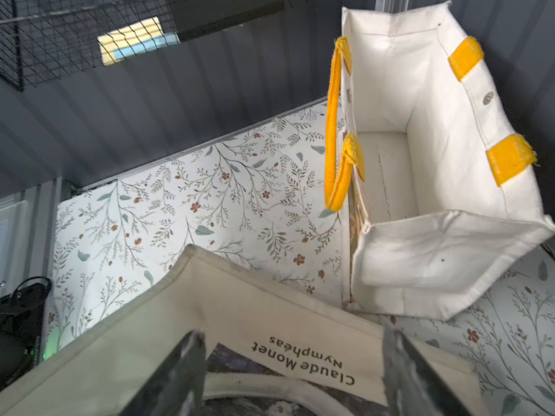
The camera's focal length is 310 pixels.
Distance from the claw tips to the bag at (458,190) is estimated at 31.3 cm.
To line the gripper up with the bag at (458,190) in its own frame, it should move 18.0 cm right and 8.6 cm down.
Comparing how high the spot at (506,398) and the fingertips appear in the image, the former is lower.
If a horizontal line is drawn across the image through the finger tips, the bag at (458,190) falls above it.
